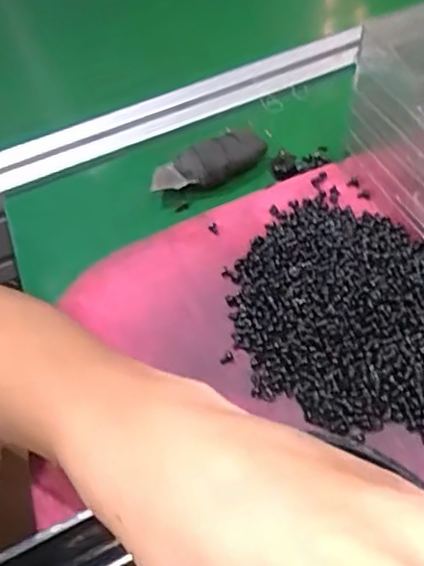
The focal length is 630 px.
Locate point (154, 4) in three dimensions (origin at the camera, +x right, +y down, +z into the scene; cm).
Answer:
(-10.1, -48.9, 108.5)

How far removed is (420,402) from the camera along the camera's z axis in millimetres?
274

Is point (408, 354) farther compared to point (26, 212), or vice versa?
point (26, 212)

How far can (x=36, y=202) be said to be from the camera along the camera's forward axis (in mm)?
421

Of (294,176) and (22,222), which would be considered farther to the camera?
(22,222)

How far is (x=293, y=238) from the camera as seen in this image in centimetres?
33.1

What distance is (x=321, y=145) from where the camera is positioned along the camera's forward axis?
1.278ft

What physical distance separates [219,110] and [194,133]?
3.2cm

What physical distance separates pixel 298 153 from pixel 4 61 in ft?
3.30

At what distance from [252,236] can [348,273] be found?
0.220ft

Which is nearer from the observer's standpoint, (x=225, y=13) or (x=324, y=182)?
(x=324, y=182)

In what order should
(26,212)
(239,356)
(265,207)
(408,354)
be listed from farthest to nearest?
(26,212) → (265,207) → (239,356) → (408,354)

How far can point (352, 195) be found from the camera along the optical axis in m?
0.36

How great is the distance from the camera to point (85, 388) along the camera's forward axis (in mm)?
217

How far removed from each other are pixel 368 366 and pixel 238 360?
0.202ft

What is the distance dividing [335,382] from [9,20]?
3.383 ft

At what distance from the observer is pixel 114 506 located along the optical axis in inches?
7.16

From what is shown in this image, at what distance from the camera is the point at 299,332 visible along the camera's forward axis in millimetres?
296

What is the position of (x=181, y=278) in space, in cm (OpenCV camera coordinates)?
(-1.6, -0.3, 33.7)

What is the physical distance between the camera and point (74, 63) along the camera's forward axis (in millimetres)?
1309

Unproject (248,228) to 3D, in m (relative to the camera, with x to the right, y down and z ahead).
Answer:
(0.021, -0.030, 0.349)

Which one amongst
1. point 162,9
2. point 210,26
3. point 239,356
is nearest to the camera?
point 239,356

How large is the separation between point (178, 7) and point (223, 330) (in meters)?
0.97
